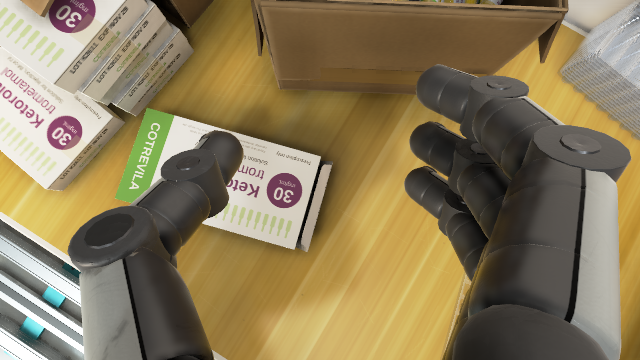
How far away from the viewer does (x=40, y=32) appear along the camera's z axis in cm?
18.9

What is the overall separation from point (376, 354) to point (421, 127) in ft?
0.667

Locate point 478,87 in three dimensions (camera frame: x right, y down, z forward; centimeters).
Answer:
(4.7, -2.8, 9.5)

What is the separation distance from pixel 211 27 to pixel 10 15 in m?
0.132

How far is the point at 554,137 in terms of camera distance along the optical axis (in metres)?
0.071

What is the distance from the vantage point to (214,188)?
114 mm

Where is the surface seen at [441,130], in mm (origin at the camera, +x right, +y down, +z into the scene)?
(46, -19, 121)

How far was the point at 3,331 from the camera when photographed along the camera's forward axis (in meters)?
0.870

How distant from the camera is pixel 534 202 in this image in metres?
0.057

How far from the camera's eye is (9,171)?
0.864ft

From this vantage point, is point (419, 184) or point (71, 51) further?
point (71, 51)

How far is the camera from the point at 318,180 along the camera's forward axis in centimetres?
24.9

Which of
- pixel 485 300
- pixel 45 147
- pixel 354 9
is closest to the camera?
pixel 485 300

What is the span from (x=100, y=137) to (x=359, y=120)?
0.699ft

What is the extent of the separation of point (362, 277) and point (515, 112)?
0.662 feet

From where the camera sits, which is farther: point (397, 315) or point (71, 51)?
point (397, 315)

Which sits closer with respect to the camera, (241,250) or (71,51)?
(71,51)

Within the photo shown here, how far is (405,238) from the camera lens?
26.3cm

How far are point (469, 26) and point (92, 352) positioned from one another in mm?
203

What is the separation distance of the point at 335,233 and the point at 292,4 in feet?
0.557

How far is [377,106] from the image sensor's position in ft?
0.902

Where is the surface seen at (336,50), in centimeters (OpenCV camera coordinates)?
(1.0, -8.0, 19.6)

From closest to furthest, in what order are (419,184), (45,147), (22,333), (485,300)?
(485,300) → (419,184) → (45,147) → (22,333)
